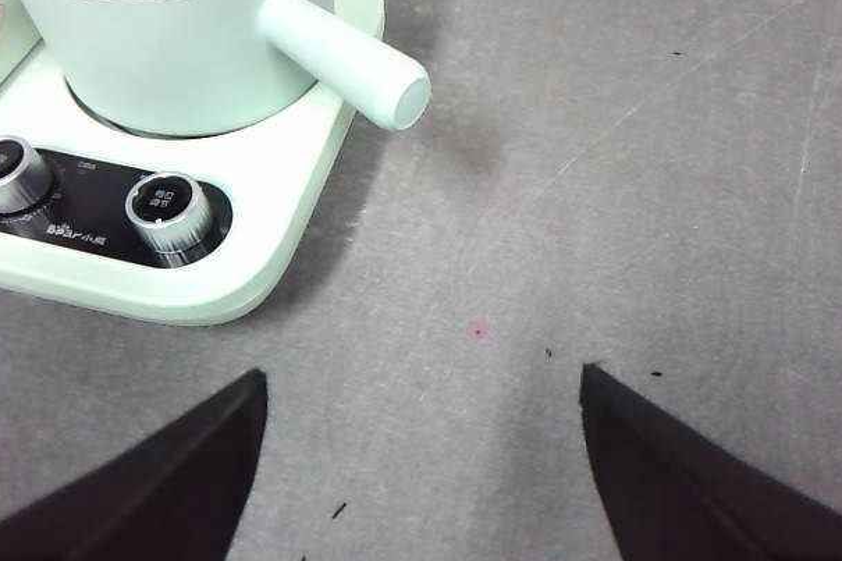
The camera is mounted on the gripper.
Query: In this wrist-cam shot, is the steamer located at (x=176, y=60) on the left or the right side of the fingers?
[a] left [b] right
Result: [a] left
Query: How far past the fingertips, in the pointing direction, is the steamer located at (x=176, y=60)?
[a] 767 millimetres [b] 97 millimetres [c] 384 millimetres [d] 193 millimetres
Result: [d] 193 millimetres
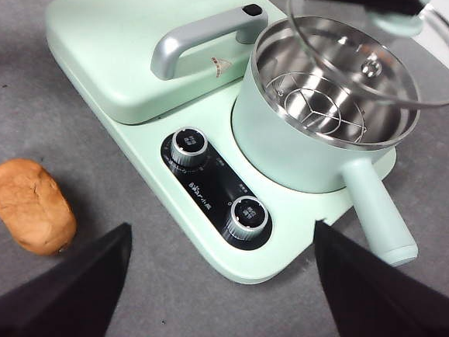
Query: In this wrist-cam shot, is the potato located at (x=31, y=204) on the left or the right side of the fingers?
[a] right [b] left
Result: [b] left
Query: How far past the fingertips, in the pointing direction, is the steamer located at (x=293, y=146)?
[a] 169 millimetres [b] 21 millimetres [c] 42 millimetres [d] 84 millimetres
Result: [a] 169 millimetres
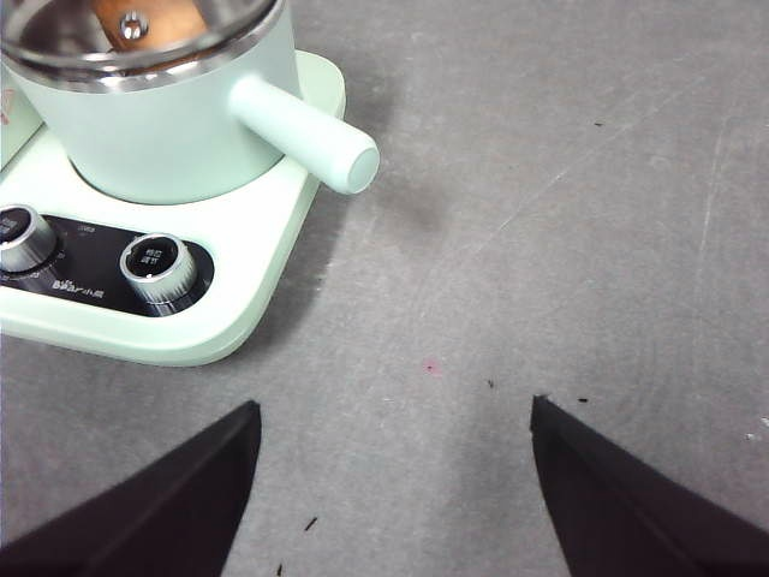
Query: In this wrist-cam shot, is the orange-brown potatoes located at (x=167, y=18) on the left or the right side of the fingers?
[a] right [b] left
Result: [b] left
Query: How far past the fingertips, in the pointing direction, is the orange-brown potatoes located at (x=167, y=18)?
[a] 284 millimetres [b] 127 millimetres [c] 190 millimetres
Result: [c] 190 millimetres
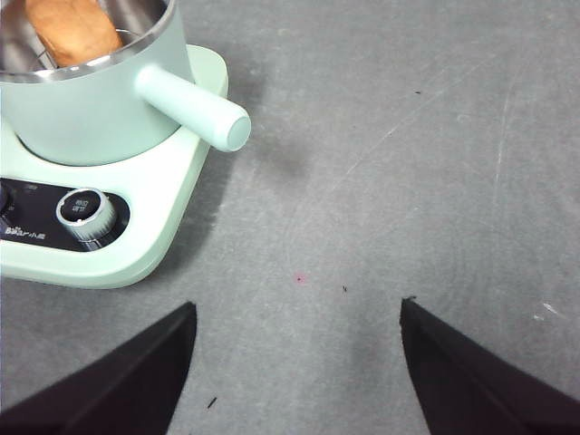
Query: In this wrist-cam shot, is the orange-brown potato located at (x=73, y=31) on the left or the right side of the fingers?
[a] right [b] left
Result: [b] left
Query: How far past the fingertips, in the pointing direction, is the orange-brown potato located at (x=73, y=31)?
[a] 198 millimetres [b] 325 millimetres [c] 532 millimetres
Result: [a] 198 millimetres
